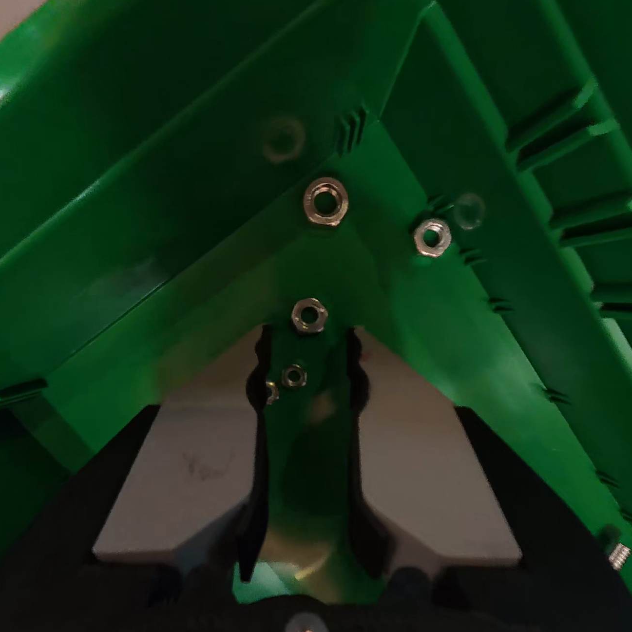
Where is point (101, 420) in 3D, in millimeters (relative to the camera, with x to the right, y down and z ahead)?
(-90, 44, 156)

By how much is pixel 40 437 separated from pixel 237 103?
0.496 ft

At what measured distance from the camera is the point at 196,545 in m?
0.06

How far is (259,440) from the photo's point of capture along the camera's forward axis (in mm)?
81

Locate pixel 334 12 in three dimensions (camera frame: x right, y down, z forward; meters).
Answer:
(0.003, -0.058, 0.085)

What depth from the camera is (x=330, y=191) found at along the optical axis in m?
0.15

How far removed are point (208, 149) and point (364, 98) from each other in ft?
0.19

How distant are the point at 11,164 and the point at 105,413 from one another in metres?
0.12

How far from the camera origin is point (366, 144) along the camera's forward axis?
156 millimetres

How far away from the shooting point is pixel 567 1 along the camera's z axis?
7.9cm

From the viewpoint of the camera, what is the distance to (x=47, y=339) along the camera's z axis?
0.405 ft

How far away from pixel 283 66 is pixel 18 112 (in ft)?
0.17

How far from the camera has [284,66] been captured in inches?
3.48

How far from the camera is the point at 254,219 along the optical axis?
0.15m

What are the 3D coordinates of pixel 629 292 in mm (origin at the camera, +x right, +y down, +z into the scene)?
(77, -5, 100)

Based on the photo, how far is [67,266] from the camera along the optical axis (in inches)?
3.78
